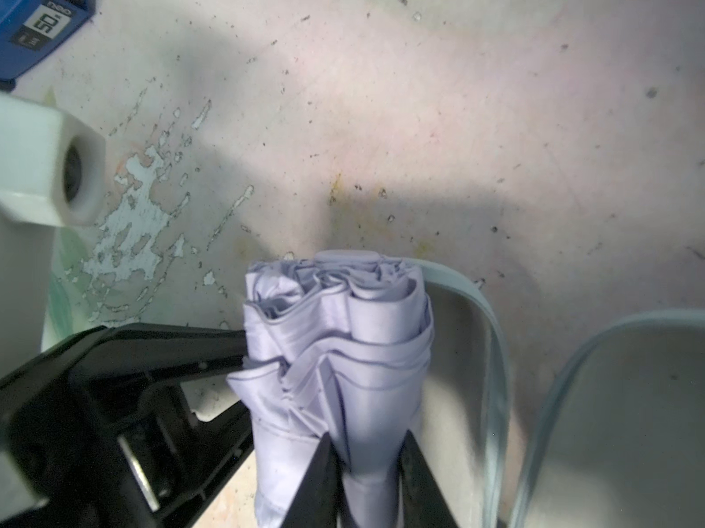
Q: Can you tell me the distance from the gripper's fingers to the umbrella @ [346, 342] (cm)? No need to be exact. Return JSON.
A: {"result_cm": 4}
